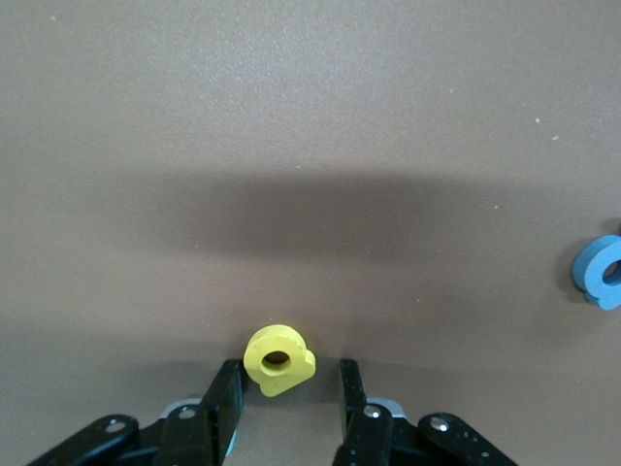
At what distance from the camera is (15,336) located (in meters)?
0.151

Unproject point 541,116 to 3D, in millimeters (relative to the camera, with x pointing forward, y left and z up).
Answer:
(129, -79, 42)

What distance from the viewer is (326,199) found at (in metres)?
0.137

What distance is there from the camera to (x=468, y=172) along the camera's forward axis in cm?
13.4

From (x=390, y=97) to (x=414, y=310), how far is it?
0.080m

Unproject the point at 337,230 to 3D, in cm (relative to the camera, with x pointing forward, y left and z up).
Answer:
(14.0, -0.9, 0.2)

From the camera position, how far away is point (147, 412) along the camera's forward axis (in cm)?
16.1

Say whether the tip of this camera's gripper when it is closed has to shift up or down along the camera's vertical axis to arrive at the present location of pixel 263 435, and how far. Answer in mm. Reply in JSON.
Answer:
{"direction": "down", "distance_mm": 25}

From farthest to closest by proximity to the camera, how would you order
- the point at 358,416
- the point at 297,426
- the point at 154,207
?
the point at 297,426, the point at 154,207, the point at 358,416

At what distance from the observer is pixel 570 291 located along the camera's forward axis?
0.481ft

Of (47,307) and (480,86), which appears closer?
(480,86)

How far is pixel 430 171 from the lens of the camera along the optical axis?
0.440 ft

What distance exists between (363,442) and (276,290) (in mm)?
66

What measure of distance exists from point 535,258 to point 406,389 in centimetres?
7.4

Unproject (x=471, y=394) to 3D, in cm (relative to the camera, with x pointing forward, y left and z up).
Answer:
(15.9, -6.7, -6.7)

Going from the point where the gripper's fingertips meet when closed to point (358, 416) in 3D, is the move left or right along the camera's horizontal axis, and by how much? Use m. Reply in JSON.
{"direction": "right", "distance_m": 0.024}

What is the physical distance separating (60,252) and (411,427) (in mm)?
140

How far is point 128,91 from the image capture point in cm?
12.7

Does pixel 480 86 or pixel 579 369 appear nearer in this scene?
pixel 480 86

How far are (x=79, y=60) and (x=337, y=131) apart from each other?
89 mm

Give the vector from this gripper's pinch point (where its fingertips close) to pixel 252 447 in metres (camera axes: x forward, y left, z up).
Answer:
(0.001, 0.017, -0.031)

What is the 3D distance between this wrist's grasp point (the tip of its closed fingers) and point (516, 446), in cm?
10.6

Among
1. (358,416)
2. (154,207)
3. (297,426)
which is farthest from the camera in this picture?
(297,426)

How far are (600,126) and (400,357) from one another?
112 mm

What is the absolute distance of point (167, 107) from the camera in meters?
0.128

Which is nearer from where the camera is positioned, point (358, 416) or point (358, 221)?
point (358, 416)

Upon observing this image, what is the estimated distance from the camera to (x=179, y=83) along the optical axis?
0.126 metres
